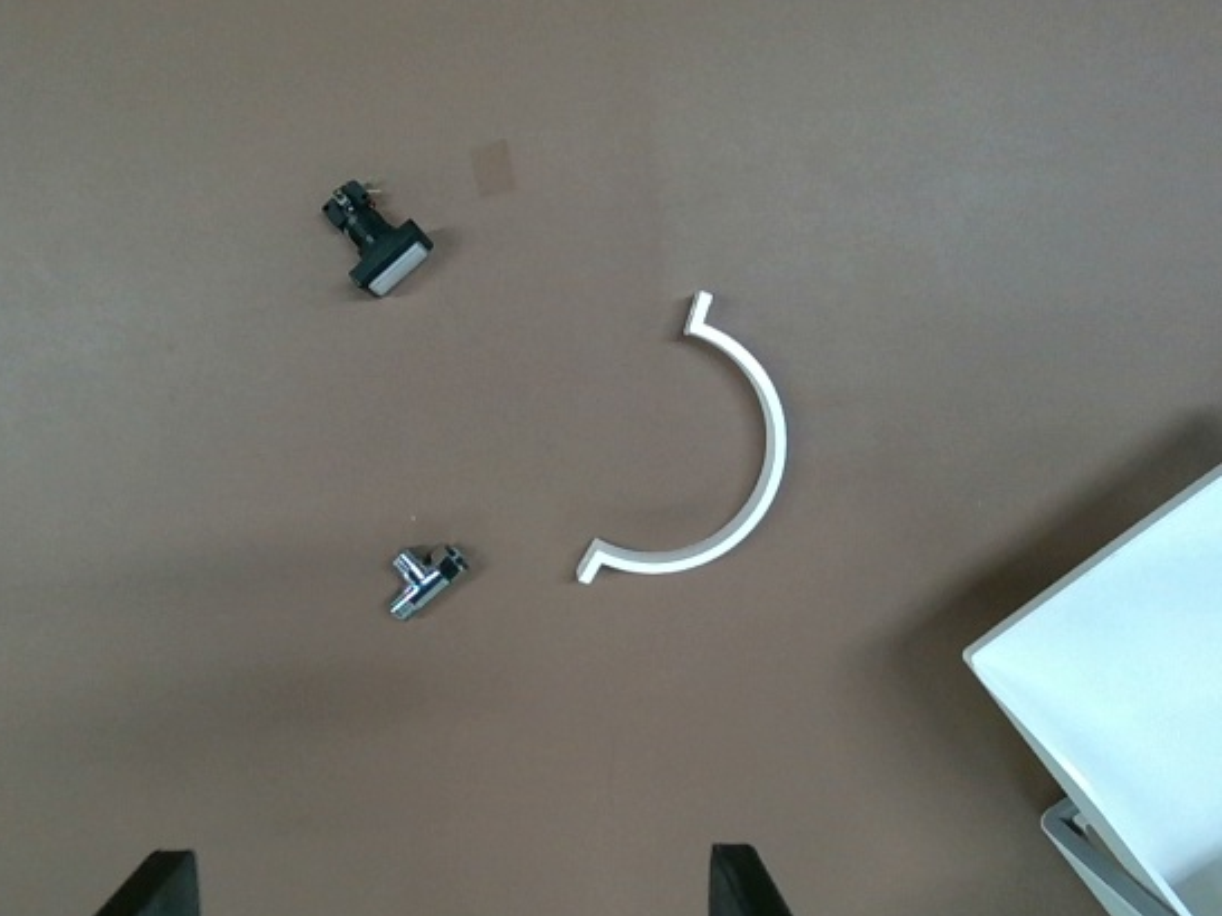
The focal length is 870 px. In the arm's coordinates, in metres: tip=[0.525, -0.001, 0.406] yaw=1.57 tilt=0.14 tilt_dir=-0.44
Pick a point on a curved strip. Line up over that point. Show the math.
Curved strip: pixel (604, 552)
Where the gripper would land: (534, 501)
Gap right in the image ≈ 0.044 m
Gap up in the image ≈ -0.032 m
Image right, in the arm's axes = (cos(yaw), sin(yaw)) = (cos(1.57), sin(1.57)) = (0.001, 1.000)
Image up, in the arm's axes = (-sin(yaw), cos(yaw)) = (-1.000, 0.001)
Move = gap right × image right + gap up × image up = 0.044 × (0.001, 1.000) + (-0.032) × (-1.000, 0.001) = (0.032, 0.044) m
New position = tip + move = (0.525, -0.001) + (0.032, 0.044) = (0.557, 0.043) m
Length of the move = √(0.032² + 0.044²) = 0.054 m
Lined up to begin with (within 0.02 m)? 0.054 ≥ 0.02, so no
